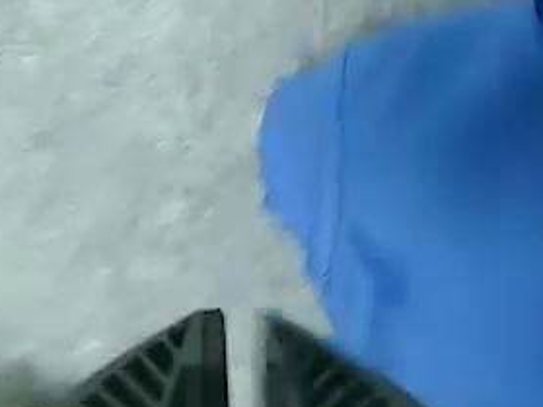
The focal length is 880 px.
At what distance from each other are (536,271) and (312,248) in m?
0.062

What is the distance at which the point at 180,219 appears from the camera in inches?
10.90

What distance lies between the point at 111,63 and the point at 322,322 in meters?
0.111

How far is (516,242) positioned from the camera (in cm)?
22.8

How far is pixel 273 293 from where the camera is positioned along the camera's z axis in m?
0.264

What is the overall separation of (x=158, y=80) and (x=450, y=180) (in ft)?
0.342

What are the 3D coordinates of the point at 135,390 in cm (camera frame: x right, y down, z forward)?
(-1.7, 2.3, 11.1)

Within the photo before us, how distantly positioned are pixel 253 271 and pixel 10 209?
90 millimetres

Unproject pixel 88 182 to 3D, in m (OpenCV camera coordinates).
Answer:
(-0.060, -0.007, 0.289)

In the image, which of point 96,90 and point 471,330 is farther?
point 96,90

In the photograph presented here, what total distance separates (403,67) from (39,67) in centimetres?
12.9

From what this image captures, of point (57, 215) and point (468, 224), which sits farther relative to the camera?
point (57, 215)

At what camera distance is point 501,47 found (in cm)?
23.6

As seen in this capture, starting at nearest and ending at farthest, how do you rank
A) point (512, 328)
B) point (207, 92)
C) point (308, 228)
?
point (512, 328) → point (308, 228) → point (207, 92)

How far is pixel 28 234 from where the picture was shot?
0.965 ft

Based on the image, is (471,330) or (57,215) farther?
(57,215)

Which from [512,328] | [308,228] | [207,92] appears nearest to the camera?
[512,328]

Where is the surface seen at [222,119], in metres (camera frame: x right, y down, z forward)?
(-0.015, -0.026, 0.276)

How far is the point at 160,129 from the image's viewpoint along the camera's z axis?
283 mm

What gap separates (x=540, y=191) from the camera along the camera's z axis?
0.227m

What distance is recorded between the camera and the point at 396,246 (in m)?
0.238

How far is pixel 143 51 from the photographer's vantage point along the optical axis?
28.8 centimetres
